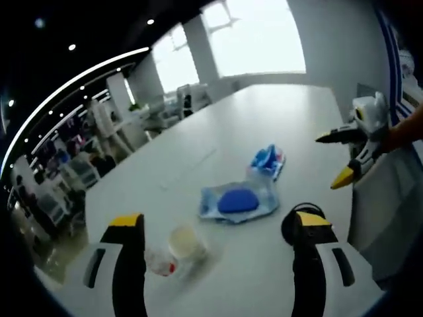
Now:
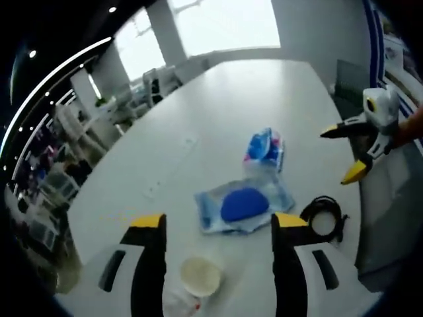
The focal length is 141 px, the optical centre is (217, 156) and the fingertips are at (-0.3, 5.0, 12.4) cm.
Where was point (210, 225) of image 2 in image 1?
[207, 212]
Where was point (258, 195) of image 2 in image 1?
[251, 195]
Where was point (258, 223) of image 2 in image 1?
[246, 217]
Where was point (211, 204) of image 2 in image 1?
[212, 197]
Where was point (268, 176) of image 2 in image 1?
[263, 182]
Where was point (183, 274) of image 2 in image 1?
[171, 237]
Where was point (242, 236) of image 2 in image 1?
[230, 225]
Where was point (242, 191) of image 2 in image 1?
[238, 191]
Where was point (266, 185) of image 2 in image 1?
[260, 189]
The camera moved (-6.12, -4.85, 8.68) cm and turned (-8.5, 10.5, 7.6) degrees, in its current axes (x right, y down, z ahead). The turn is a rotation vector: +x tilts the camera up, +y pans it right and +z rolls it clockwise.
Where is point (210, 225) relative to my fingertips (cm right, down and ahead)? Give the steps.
Same point in image 1: (207, 212)
Lens distortion: too large to triangulate
Depth ≈ 28.4 cm
Right of the camera ≈ -1.5 cm
Down from the camera ≈ 15.2 cm
Offset = (right, down, depth) - fingertips = (-1.5, 15.2, 28.4) - (-0.3, 5.0, 12.4) = (-1.2, 10.2, 16.0) cm
Would closing now pinch that exact spot? no
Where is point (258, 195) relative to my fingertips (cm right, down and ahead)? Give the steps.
Same point in image 1: (251, 195)
Lens distortion: small
Corrected for the turn = (251, 195) rotated by (8.5, -10.5, -7.6) degrees = (227, 170)
Disparity in x = 227 - 258 = -31 px
Pixels from centre = 227 - 217 = 10 px
Depth = (focal length * move right - pixels from centre * move ahead) / disparity = (141 * (-6.12) - 10 * 8.68) / (-31) = (-862.92 - 86.8) / (-31) = -949.72 / (-31) = 30.6 cm
Right of the camera ≈ 9.6 cm
Down from the camera ≈ 8.9 cm
Offset = (right, down, depth) - fingertips = (9.6, 8.9, 30.6) - (-0.3, 5.0, 12.4) = (9.9, 3.9, 18.2) cm
Would closing now pinch that exact spot? no
